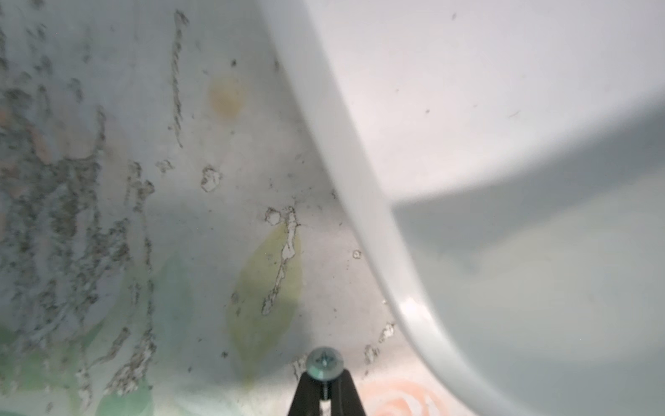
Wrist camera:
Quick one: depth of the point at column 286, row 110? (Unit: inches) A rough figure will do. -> Depth: 4 inches.
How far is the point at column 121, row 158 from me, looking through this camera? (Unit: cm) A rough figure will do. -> Roughly 10 centimeters from the viewpoint.
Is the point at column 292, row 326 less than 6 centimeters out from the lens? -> No.
